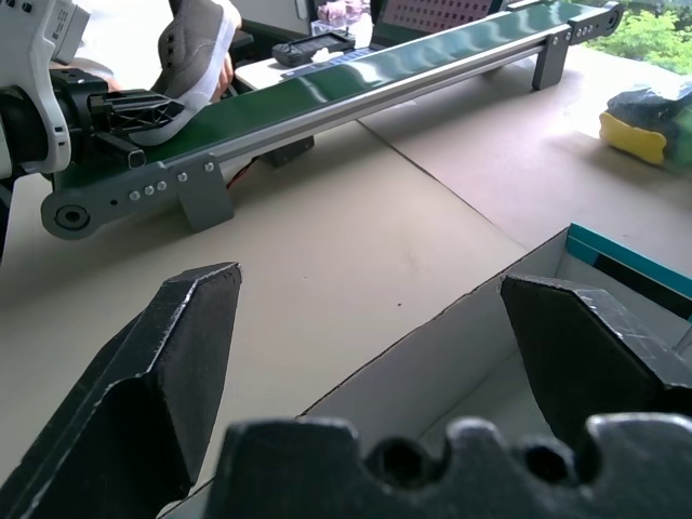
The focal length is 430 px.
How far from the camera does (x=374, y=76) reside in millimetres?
420

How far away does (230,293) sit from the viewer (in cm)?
9.7

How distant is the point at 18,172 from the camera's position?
0.268 metres

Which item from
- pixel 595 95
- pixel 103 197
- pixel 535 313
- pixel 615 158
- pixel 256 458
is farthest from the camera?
pixel 595 95

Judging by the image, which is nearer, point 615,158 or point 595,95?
point 615,158

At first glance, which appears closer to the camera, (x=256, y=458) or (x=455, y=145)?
(x=256, y=458)

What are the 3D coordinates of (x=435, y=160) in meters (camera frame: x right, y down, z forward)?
(0.098, -0.101, 0.441)

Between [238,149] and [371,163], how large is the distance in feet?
0.520

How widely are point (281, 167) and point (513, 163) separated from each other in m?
0.238

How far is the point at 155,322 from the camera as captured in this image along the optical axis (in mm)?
66

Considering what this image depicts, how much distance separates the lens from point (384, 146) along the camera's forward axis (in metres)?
0.478

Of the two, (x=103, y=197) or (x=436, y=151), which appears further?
(x=436, y=151)

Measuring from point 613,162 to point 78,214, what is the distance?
1.484 ft

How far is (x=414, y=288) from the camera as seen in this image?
31.2cm

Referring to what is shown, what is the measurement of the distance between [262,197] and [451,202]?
0.183 meters

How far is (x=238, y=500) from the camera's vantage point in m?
0.042

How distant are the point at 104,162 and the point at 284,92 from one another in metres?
0.172

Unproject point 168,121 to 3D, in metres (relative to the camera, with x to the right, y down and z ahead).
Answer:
(-0.137, -0.108, 0.337)

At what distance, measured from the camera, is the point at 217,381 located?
0.274ft

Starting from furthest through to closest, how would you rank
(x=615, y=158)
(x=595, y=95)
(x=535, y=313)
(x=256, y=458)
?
(x=595, y=95), (x=615, y=158), (x=535, y=313), (x=256, y=458)

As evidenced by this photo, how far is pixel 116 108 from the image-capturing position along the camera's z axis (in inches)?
12.05

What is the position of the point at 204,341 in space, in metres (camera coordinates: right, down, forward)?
(-0.024, 0.015, 0.077)

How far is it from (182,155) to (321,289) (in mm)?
150
